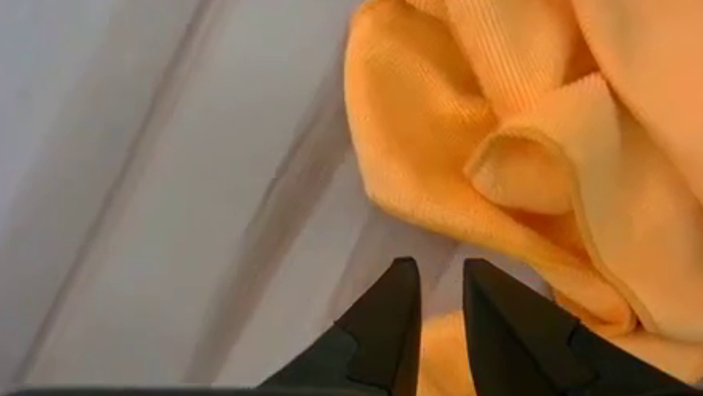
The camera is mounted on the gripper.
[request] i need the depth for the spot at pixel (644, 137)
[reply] ~194 millimeters.
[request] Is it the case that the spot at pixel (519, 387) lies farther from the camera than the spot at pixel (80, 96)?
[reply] No.
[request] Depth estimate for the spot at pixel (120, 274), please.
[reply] ~221 millimeters.
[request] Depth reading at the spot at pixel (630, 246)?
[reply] ~199 millimeters.
